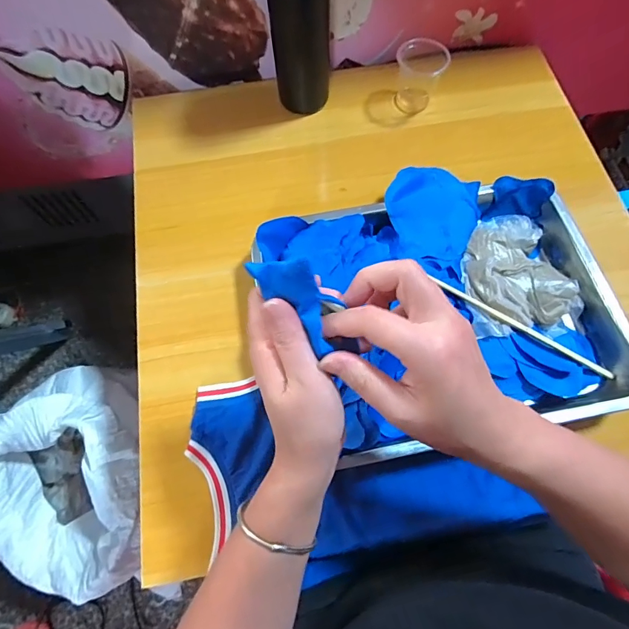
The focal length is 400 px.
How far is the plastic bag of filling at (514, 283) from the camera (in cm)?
42.6
